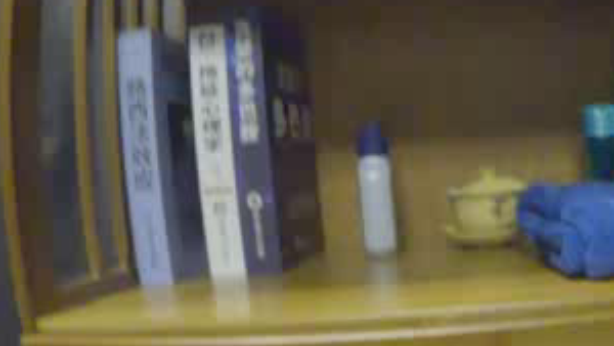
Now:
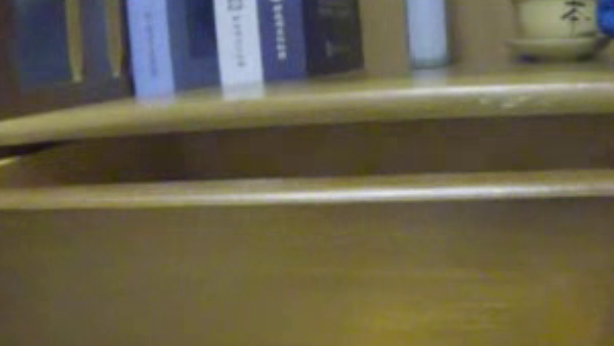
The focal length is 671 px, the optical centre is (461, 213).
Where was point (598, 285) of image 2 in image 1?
out of view
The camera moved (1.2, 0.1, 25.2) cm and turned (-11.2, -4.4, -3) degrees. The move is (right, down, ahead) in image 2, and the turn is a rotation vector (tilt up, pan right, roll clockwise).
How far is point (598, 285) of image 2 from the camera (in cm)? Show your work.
Match in image 1: out of view, so can't triangulate
Depth ≈ 13.5 cm
